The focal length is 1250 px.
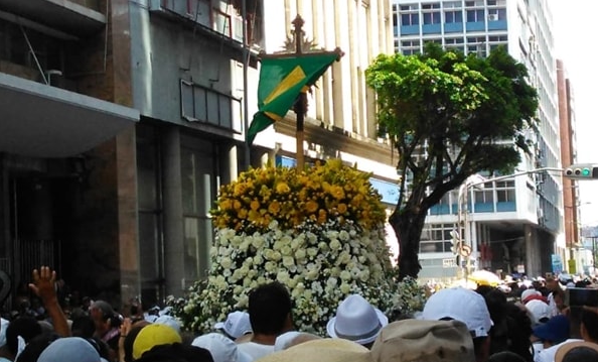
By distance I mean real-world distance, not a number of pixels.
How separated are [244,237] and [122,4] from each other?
54.9ft

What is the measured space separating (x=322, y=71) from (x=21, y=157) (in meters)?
6.05

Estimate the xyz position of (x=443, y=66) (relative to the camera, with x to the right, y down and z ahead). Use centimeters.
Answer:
(476, -378, 4093)

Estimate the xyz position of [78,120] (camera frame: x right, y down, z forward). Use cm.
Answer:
(-398, -109, 2263)

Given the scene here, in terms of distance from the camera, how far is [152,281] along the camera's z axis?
1152 inches

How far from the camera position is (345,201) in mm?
10752

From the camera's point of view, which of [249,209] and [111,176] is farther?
[111,176]

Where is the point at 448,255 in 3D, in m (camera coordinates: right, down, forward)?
(9.33, 4.65, 77.59)

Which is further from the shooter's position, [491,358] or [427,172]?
[427,172]

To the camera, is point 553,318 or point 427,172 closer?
point 553,318

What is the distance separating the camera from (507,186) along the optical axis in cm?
7777

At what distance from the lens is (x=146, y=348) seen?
694 cm

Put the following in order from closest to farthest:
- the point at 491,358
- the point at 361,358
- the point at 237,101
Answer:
the point at 361,358
the point at 491,358
the point at 237,101

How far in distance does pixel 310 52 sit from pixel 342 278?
503 inches

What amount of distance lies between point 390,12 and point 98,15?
25939 mm

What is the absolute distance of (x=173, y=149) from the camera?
2928cm

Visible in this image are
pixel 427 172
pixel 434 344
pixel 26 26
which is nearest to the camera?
pixel 434 344

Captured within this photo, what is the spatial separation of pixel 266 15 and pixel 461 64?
8967 mm

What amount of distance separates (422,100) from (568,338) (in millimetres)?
31042

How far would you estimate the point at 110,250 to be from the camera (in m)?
26.0

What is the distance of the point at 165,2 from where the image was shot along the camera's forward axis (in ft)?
93.1

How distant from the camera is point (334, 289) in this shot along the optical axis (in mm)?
10363

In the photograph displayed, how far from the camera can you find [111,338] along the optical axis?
10.8m
